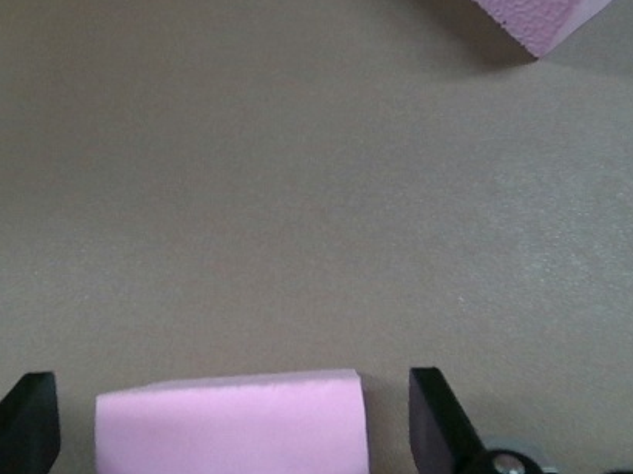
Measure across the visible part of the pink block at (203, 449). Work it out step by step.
Physical span ~ 5.8 cm
Edges: (96, 449), (366, 449)
Span in the image = 366 - 96 = 270 px
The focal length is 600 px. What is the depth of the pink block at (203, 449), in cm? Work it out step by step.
Depth = focal length * physical span / span in the image = 600 * 5.8 / 270 = 12.9 cm
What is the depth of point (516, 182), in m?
0.197
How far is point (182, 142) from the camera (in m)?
0.213
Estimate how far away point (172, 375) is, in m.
0.191
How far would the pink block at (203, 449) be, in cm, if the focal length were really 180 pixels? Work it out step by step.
Depth = focal length * physical span / span in the image = 180 * 5.8 / 270 = 3.9 cm
